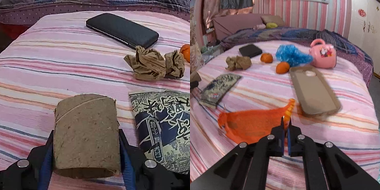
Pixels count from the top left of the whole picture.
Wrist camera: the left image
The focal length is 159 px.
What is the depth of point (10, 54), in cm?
27.8
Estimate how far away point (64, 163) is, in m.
0.082
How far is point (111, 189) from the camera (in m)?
0.117
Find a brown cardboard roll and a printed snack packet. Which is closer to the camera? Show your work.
Brown cardboard roll: at (86, 134), depth ≈ 9.0 cm
Printed snack packet: at (175, 132), depth ≈ 14.0 cm
Compare the depths: 9.0 < 14.0
Closer to the camera: brown cardboard roll
